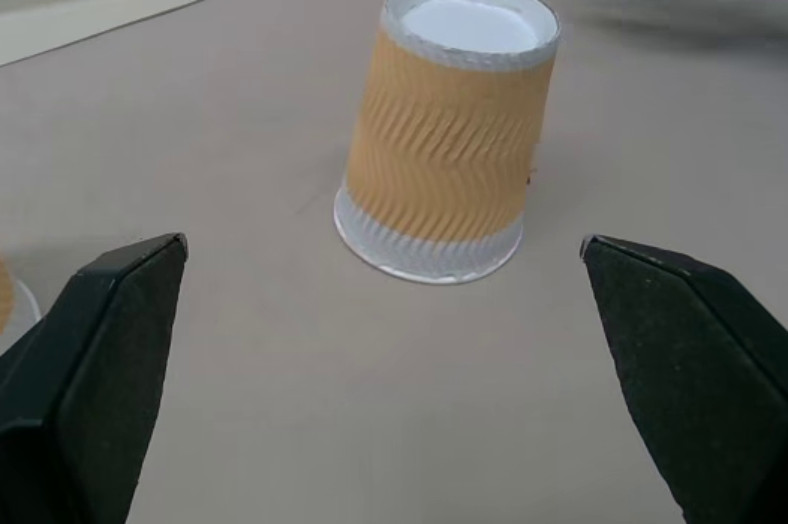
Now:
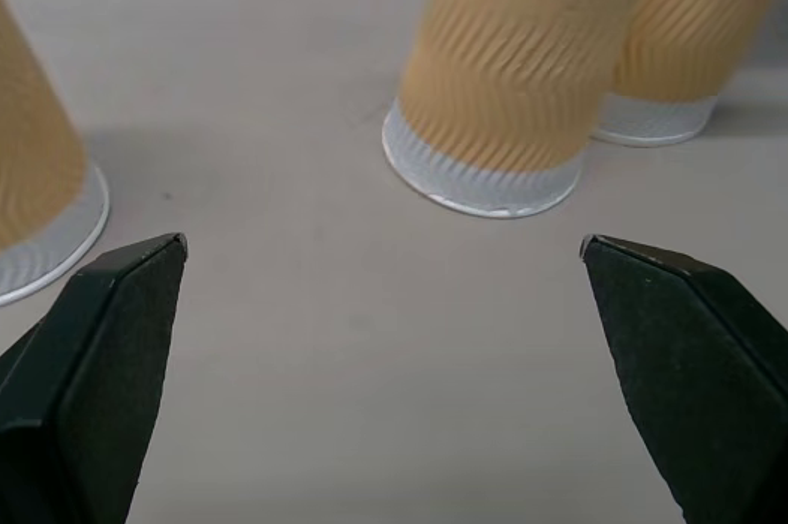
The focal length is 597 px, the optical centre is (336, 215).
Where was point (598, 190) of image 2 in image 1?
[535, 256]
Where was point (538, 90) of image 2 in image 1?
[463, 174]
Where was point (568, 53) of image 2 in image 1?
[487, 137]
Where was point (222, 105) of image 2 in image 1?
[156, 205]
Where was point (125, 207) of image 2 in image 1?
hidden
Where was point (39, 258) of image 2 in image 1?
out of view
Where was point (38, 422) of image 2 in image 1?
on the gripper
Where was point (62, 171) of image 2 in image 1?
out of view
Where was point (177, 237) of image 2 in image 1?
on the gripper
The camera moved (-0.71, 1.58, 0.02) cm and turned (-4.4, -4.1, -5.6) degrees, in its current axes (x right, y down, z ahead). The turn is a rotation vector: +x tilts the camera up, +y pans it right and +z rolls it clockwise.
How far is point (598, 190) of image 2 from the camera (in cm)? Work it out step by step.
Same point in image 1: (535, 256)
Lens distortion: small
Without the rotation = (535, 256) rotated by (4.4, 4.1, 5.6) degrees = (580, 232)
Parallax in y = 232 − 190 = 42 px
Pixels from centre = 232 − 215 = 17 px
Depth = (focal length × move down − pixels from centre × move ahead) ÷ parallax = (597 × 1.58 − 17 × 0.02) ÷ 42 = (943.26 − 0.34) ÷ 42 = 942.92 ÷ 42 = 22.5 cm
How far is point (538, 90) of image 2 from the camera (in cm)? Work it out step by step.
Same point in image 1: (463, 174)
Lens distortion: small
Without the rotation = (463, 174) rotated by (4.4, 4.1, 5.6) degrees = (515, 142)
Parallax in y = 142 − 90 = 52 px
Pixels from centre = 142 − 215 = -73 px
Depth = (focal length × move down − pixels from centre × move ahead) ÷ parallax = (597 × 1.58 − (-73) × 0.02) ÷ 52 = (943.26 − (-1.46)) ÷ 52 = 944.72 ÷ 52 = 18.2 cm
